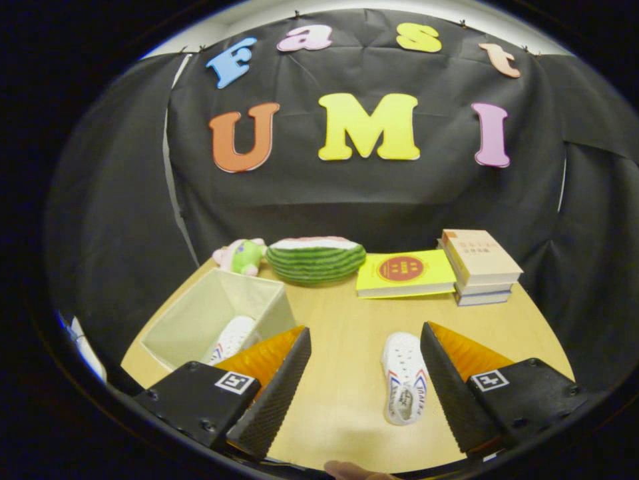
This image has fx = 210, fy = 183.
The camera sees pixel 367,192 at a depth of 71.8 centimeters.
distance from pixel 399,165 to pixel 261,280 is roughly 59.6 centimeters
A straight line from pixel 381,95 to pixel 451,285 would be 73.4 centimeters long.
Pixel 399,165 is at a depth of 65.4 centimeters.
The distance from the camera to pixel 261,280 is 37.6 centimeters.
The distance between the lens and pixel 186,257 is 97.2 centimeters.
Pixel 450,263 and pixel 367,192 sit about 39.1 centimeters from each other.
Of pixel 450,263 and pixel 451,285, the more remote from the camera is pixel 450,263.
